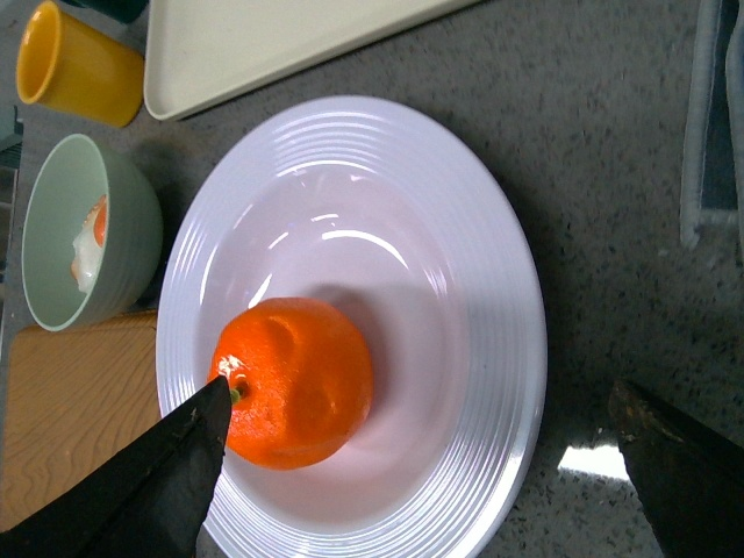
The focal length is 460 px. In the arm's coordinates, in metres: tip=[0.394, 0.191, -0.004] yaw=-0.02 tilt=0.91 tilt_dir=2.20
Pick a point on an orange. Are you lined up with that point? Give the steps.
Orange: at (293, 357)
Going straight down, the gripper lands at: (515, 379)
Gap right in the image ≈ -0.076 m
Gap up in the image ≈ 0.005 m
Image right, in the arm's axes = (cos(yaw), sin(yaw)) = (cos(-0.02), sin(-0.02)) = (1.000, -0.020)
Image up, in the arm's axes = (-sin(yaw), cos(yaw)) = (0.020, 1.000)
Move = gap right × image right + gap up × image up = -0.076 × (1.000, -0.020) + 0.005 × (0.020, 1.000) = (-0.076, 0.007) m
Target = tip + move = (0.394, 0.191) + (-0.076, 0.007) = (0.318, 0.198) m
Length of the move = √((-0.076)² + 0.007²) = 0.076 m
Lined up (within 0.02 m)? 0.076 ≥ 0.02, so no
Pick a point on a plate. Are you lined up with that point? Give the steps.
Plate: at (350, 202)
Going straight down, the gripper lands at: (515, 379)
Gap right in the image ≈ -0.082 m
Gap up in the image ≈ 0.078 m
Image right, in the arm's axes = (cos(yaw), sin(yaw)) = (cos(-0.02), sin(-0.02)) = (1.000, -0.020)
Image up, in the arm's axes = (-sin(yaw), cos(yaw)) = (0.020, 1.000)
Move = gap right × image right + gap up × image up = -0.082 × (1.000, -0.020) + 0.078 × (0.020, 1.000) = (-0.080, 0.080) m
Target = tip + move = (0.394, 0.191) + (-0.080, 0.080) = (0.314, 0.271) m
Length of the move = √((-0.080)² + 0.080²) = 0.113 m
Lined up (within 0.02 m)? 0.113 ≥ 0.02, so no
